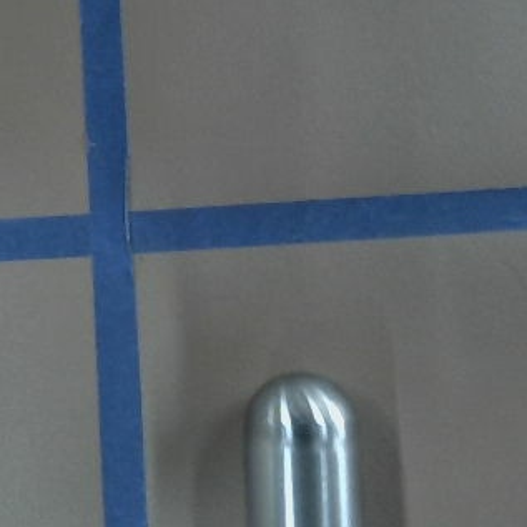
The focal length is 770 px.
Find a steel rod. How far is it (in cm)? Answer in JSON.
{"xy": [301, 491], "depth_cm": 16.6}
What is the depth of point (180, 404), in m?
0.179
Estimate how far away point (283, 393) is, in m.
0.170
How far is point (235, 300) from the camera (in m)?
0.180
